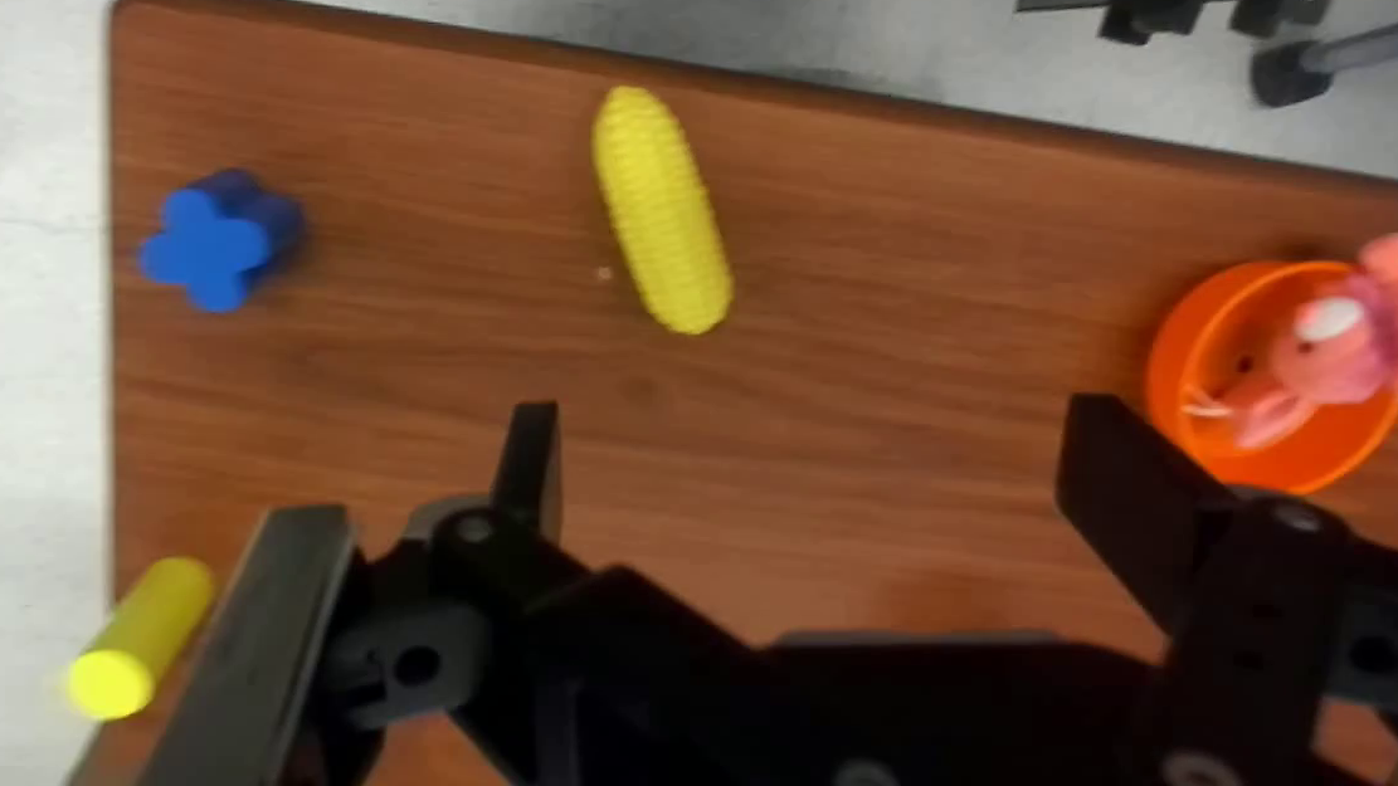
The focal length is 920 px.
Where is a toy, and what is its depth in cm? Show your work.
Location: (232, 228)
Edges: (186, 290), (256, 183)
Size in pixels = √((256 − 186)² + (290 − 183)²) = 128 px
Real size ≈ 4.7 cm
Distance from the camera = focal length × real size / size in pixels = 920 × 4.7 / 128 = 33.8 cm
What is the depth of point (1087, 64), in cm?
105.9
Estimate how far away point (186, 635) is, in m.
0.392
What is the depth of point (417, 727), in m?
0.424
